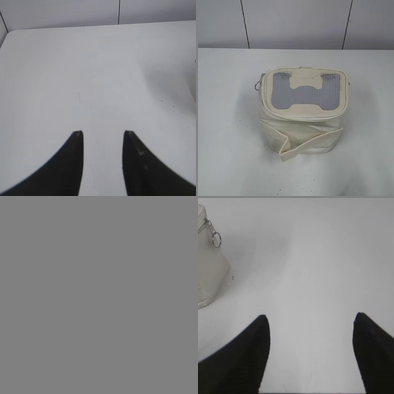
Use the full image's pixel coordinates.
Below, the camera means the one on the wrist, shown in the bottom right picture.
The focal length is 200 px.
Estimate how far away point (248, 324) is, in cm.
36.7
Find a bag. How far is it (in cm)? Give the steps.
Location: (201, 271)
Edge pixels: (206, 213), (206, 306)
Size in pixels = 306 - 213 = 93 px
Actual size: about 16.2 cm
Depth = focal length * actual size / size in pixels = 200 * 16.2 / 93 = 34.8 cm
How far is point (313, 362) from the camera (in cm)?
32.9
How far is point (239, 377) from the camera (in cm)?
7.4
